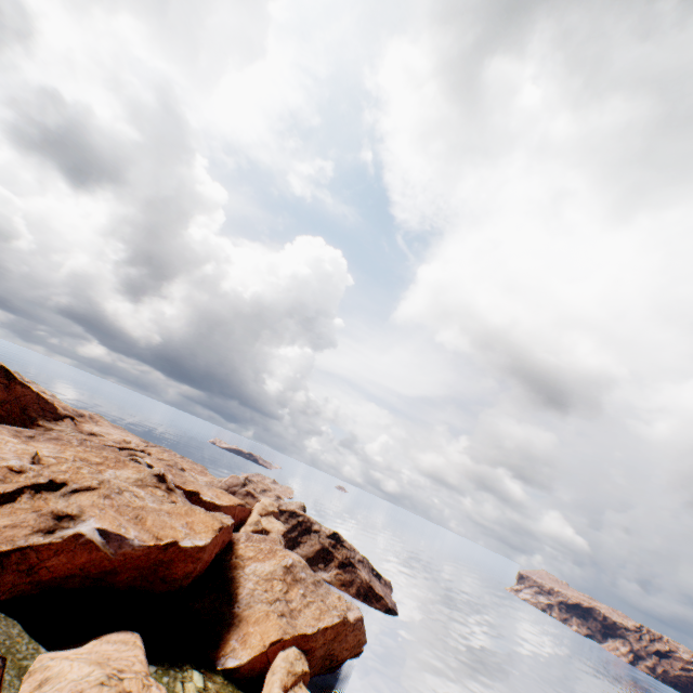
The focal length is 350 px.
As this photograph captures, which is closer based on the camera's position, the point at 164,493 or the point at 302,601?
the point at 302,601

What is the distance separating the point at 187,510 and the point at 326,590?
25.9 meters

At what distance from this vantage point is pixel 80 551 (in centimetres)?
2997

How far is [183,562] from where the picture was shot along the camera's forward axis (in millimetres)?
40594

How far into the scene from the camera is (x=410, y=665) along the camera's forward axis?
196 ft

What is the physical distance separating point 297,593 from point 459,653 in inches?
1875

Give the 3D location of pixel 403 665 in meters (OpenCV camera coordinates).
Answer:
(9.63, 54.01, 58.69)

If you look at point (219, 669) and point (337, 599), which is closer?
point (219, 669)

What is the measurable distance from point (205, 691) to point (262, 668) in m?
8.18

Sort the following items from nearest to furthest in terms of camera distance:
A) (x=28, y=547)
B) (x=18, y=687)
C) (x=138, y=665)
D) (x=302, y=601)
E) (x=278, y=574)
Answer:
(x=18, y=687) → (x=138, y=665) → (x=28, y=547) → (x=302, y=601) → (x=278, y=574)

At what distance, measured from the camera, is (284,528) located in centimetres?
7800

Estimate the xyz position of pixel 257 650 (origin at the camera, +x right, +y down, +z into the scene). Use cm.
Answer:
(-1006, 3421, 3903)

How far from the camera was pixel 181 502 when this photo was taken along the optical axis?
57.5 metres

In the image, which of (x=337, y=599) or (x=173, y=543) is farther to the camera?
(x=337, y=599)

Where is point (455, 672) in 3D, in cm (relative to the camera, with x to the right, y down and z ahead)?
(2020, 6059, 6431)

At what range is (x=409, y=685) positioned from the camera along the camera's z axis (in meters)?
53.4

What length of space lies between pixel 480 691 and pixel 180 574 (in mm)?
59057

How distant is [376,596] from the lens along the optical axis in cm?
7900

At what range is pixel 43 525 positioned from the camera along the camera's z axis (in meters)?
30.5

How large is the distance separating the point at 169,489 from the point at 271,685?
34499mm

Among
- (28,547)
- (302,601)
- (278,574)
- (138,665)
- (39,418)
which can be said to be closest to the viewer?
(138,665)

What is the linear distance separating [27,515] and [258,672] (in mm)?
29150

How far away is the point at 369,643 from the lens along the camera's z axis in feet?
199
